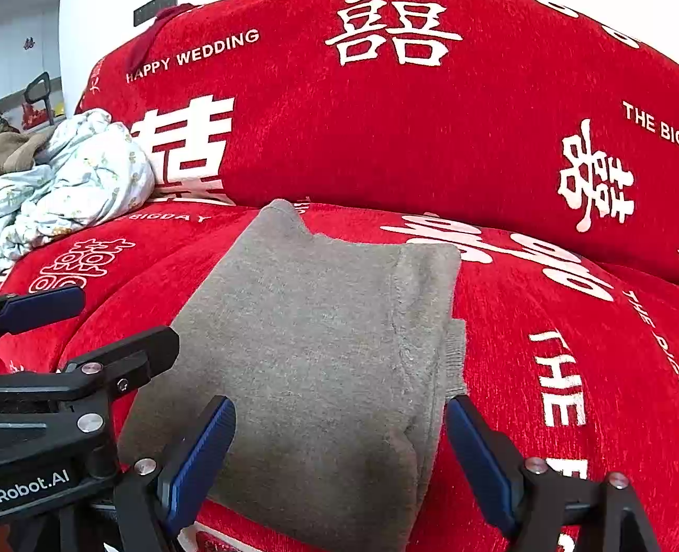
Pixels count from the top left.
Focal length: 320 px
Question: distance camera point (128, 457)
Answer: Roughly 15.2 cm from the viewpoint.

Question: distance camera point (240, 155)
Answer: Roughly 63.0 cm from the viewpoint.

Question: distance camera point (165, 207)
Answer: Roughly 66.5 cm from the viewpoint.

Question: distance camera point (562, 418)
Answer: Roughly 18.6 cm from the viewpoint.

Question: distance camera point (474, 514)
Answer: Roughly 14.5 cm from the viewpoint.

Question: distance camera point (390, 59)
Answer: Roughly 49.0 cm from the viewpoint.

